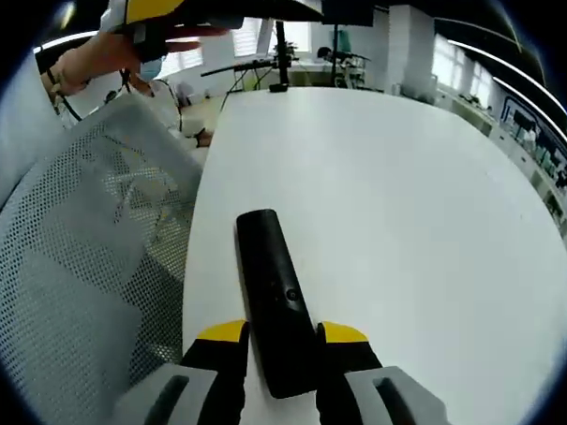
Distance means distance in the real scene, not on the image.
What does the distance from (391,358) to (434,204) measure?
0.194 metres

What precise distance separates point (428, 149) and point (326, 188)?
0.270 m

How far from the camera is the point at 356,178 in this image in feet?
0.769

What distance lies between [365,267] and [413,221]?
89 millimetres

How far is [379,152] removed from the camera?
0.918 feet

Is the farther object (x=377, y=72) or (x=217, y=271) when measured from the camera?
(x=377, y=72)

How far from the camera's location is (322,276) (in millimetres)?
153

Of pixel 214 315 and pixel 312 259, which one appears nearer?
pixel 214 315

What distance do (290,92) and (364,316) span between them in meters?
0.610

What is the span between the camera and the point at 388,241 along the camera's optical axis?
6.76 inches

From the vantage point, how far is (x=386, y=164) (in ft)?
0.844

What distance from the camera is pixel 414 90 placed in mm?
1479

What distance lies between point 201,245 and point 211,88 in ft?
12.570

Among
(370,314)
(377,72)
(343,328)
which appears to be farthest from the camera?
(377,72)

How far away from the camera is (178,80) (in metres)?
2.676

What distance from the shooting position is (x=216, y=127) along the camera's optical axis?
363 millimetres

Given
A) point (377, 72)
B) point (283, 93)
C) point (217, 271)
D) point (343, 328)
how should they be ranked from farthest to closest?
point (377, 72) > point (283, 93) > point (217, 271) > point (343, 328)

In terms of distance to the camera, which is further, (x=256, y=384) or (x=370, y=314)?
(x=370, y=314)

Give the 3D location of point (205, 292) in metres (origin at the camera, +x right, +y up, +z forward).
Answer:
(-0.064, -0.065, 0.143)

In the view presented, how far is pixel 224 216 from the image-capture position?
19.9cm

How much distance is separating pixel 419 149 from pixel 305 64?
2.023 meters

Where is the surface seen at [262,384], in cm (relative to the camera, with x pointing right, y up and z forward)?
(-1.3, -11.2, 9.2)

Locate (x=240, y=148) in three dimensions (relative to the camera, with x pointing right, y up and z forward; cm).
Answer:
(-6.7, 10.1, 29.3)
